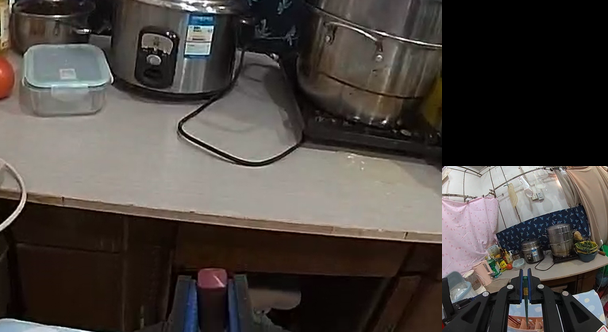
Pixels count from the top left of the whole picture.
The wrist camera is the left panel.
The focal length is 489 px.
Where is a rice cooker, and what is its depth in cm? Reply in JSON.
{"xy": [179, 29], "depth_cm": 80.0}
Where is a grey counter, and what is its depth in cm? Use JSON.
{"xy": [132, 163], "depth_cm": 69.1}
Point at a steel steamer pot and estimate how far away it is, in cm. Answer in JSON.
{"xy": [385, 20], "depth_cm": 71.8}
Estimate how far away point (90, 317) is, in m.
0.895
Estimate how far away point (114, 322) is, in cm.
90.5
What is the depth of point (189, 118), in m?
0.833
